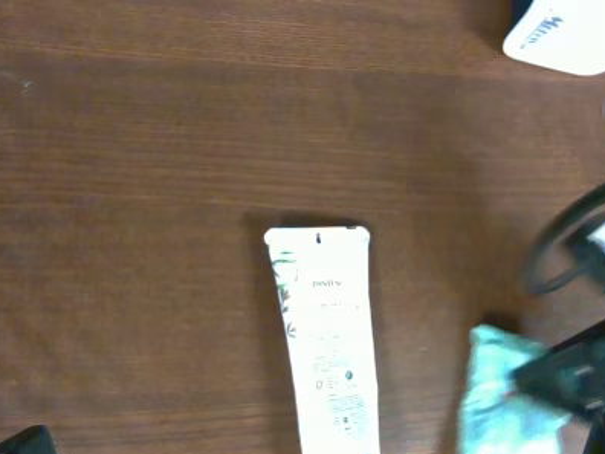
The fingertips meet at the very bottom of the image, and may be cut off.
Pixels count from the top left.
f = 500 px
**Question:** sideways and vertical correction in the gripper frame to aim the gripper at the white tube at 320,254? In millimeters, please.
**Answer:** Go 7 mm to the right and 65 mm down.

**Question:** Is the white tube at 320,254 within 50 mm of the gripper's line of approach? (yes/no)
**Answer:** no

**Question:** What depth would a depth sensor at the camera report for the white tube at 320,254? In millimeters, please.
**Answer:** 341 mm, roughly.

